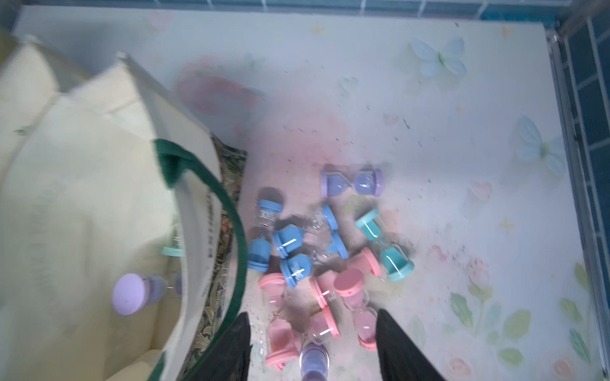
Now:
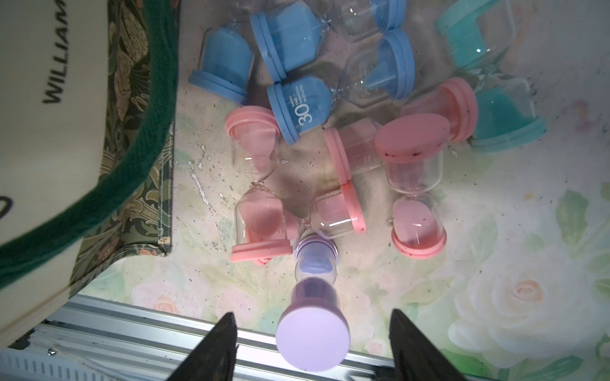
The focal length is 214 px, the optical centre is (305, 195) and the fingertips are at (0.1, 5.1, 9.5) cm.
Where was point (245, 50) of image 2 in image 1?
[268, 245]
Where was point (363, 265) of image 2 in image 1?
[347, 364]
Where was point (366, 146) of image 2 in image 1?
[331, 286]
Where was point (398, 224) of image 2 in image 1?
[358, 329]
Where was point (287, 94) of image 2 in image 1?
[289, 265]
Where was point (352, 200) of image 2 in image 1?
[329, 317]
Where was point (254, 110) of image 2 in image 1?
[273, 275]
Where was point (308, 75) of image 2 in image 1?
[299, 253]
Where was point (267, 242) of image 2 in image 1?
[283, 349]
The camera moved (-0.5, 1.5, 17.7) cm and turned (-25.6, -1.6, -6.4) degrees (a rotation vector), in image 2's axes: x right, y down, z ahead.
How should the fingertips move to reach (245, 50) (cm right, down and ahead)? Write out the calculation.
In image 1: (268, 245)
Lens distortion: small, but non-square pixels can throw off triangulation
Estimated depth ≈ 15.9 cm
Right of the camera ≈ -4.5 cm
Down from the camera ≈ -10.0 cm
From the fingertips = (right, down, depth) - fingertips = (-4.5, -10.0, 15.9) - (0.1, 5.1, 9.5) = (-4.6, -15.1, 6.4) cm
If I closed now, would that point be between the fingertips? no
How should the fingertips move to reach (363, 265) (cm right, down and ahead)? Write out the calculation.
In image 1: (347, 364)
Lens distortion: small
Without the rotation = (347, 364) rotated by (25.6, 1.6, 6.4) degrees = (334, 247)
Shift in x = 334 - 363 = -29 px
Pixels from centre = 334 - 305 = 29 px
Depth = (focal length × move right - pixels from centre × move ahead) / shift = (214 × (-0.5) - 29 × 17.7) / (-29) = (-107 - 513.3) / (-29) = -620.3 / (-29) = 21.4 cm
Right of the camera ≈ 5.7 cm
Down from the camera ≈ 6.6 cm
From the fingertips = (right, down, depth) - fingertips = (5.7, 6.6, 21.4) - (0.1, 5.1, 9.5) = (5.6, 1.5, 11.9) cm
If I closed now, would that point be between the fingertips? no
